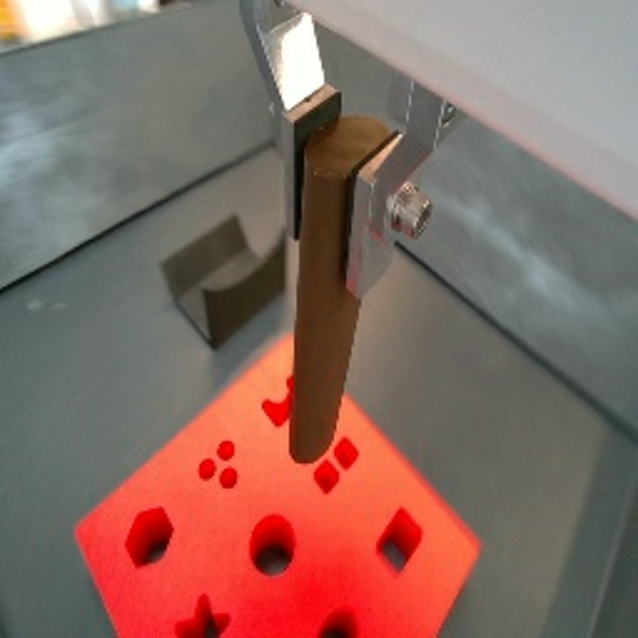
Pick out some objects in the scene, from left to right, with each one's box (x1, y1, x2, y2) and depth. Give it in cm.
- red board with holes: [77, 339, 478, 638]; 30.9 cm
- dark gray bracket: [162, 217, 284, 349]; 51.9 cm

